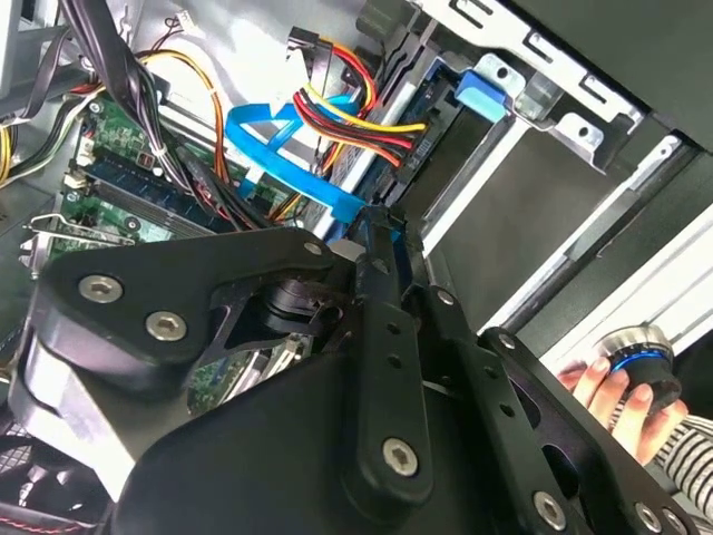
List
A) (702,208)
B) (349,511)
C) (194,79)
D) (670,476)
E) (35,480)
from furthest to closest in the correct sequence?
(670,476) > (35,480) > (194,79) > (702,208) > (349,511)

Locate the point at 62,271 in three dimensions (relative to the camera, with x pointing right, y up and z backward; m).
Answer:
(-0.045, -0.001, -0.068)

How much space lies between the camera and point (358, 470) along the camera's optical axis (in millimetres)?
59

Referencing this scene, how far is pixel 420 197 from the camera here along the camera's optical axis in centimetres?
16.9

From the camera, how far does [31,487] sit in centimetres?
30.0

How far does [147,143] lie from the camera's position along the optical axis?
29.4cm

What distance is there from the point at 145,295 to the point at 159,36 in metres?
0.26

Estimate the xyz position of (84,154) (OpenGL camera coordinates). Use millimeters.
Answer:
(-176, 72, -285)

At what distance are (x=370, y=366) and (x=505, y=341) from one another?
0.185 ft

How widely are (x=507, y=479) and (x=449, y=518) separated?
11mm

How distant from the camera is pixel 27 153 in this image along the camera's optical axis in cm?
30.2

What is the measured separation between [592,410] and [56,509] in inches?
16.61

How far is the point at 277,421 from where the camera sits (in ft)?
0.22

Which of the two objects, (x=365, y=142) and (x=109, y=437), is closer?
(x=109, y=437)

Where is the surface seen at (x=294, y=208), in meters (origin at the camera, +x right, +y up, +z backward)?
(-0.036, 0.034, -0.267)

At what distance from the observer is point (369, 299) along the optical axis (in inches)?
3.87

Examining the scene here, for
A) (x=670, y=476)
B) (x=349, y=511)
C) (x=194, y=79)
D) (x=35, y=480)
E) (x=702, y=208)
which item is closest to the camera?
(x=349, y=511)

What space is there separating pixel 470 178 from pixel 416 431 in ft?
0.38

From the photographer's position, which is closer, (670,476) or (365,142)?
(365,142)

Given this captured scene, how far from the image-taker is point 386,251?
127 millimetres

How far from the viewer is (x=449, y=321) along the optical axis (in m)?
0.12

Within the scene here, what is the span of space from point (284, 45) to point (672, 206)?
233 millimetres

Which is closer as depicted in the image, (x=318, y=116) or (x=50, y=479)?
(x=318, y=116)
